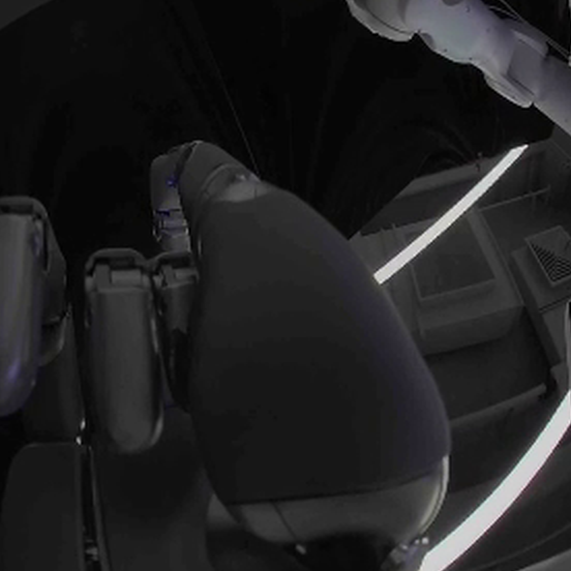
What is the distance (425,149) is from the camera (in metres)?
1.22

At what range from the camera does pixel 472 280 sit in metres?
2.20

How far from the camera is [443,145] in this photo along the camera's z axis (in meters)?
1.21

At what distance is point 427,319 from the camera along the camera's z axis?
2267mm

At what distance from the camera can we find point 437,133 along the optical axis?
1.15m

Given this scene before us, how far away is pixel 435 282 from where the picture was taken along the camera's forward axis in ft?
7.51

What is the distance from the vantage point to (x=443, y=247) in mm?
2304
